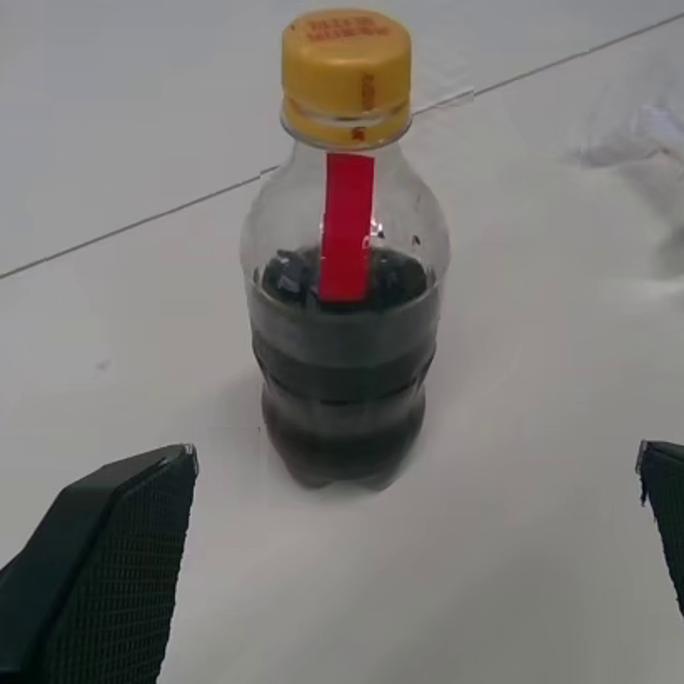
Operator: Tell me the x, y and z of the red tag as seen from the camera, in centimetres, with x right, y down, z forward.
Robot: (-0.4, -4.3, 15.6)
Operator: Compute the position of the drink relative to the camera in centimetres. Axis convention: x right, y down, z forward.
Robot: (-0.7, -1.1, 18.9)
